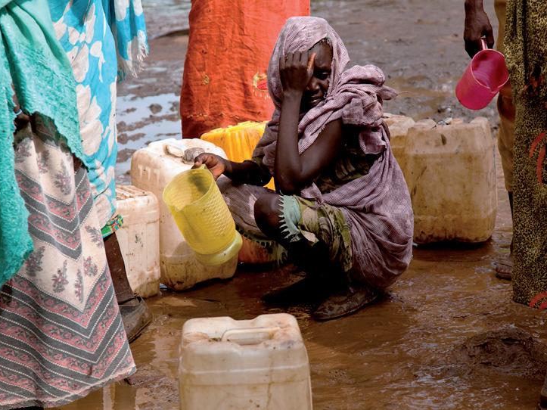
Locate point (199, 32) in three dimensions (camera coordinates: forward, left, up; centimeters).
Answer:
(480, 40, 94)

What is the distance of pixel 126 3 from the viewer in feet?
10.2

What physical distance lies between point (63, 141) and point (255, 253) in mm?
1814

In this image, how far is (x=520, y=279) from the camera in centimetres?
271

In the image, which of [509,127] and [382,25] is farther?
[382,25]

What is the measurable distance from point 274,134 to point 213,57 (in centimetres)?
120

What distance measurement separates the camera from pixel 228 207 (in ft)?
12.2

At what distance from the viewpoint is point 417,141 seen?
4.24 meters

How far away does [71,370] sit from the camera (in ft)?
8.30

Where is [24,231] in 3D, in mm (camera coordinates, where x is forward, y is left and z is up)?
(2364, 667, -72)

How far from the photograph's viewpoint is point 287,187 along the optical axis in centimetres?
342

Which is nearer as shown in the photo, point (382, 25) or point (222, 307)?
point (222, 307)

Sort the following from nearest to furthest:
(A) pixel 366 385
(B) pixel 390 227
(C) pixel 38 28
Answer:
1. (C) pixel 38 28
2. (A) pixel 366 385
3. (B) pixel 390 227

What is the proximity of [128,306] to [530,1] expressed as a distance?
6.18 feet

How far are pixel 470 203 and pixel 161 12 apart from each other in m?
10.5

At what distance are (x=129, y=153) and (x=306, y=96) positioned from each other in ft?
10.1

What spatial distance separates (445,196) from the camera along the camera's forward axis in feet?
13.9

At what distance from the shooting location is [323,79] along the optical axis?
357 centimetres

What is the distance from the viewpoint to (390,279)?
369cm

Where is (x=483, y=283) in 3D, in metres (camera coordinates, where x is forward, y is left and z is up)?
(3.87, -0.93, -0.35)

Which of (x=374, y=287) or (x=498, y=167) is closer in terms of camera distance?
(x=374, y=287)

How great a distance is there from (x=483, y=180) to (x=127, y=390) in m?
2.08

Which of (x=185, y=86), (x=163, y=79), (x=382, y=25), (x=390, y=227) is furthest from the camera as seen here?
(x=382, y=25)
